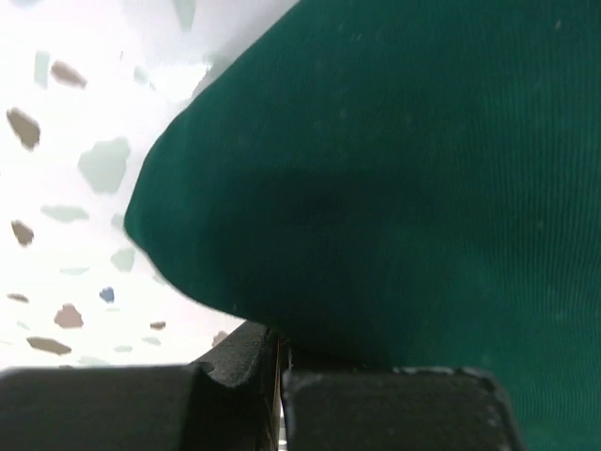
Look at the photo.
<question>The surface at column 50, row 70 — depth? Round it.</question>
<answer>4 in.</answer>
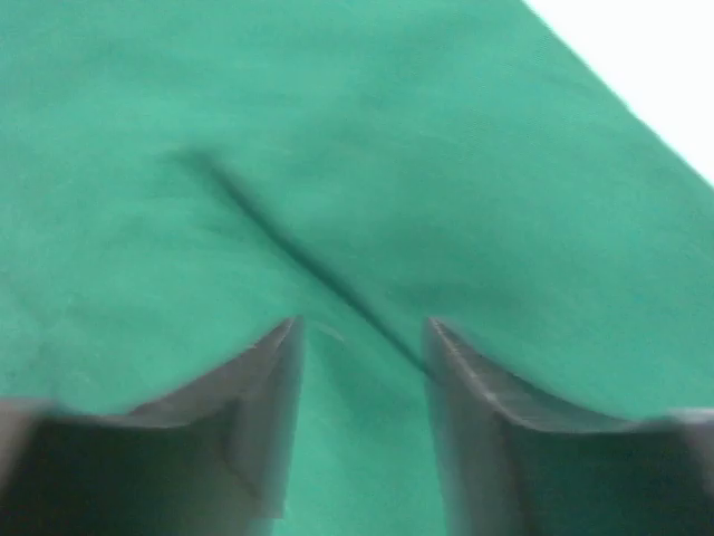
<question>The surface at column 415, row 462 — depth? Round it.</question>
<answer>8 in.</answer>
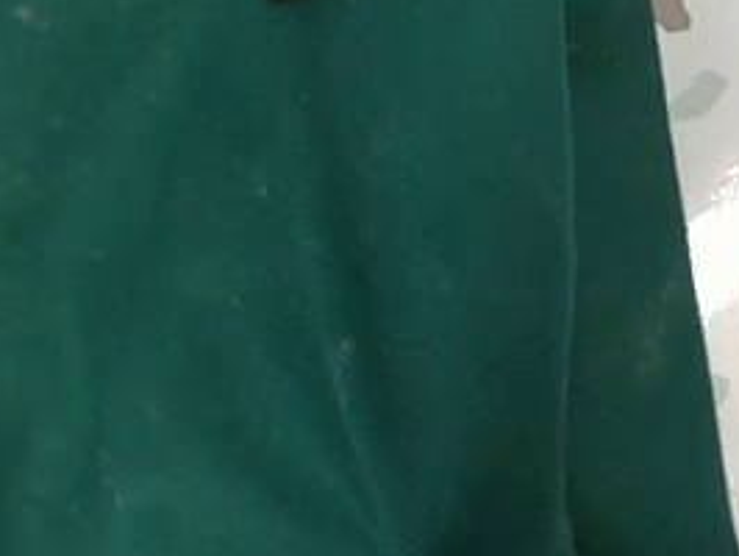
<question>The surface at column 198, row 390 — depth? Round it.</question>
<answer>7 in.</answer>
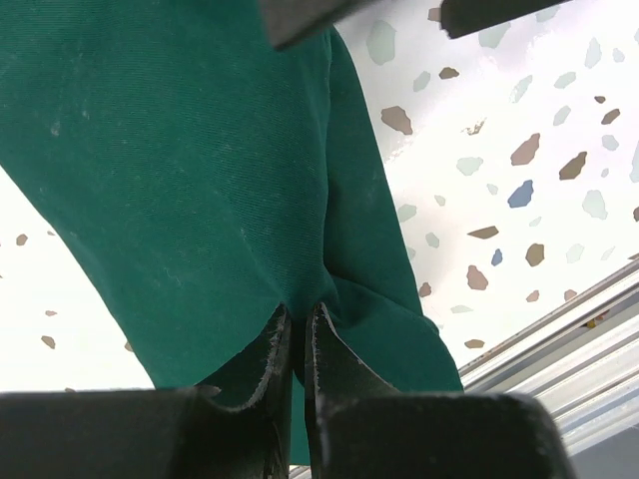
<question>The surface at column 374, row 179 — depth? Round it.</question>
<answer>8 in.</answer>
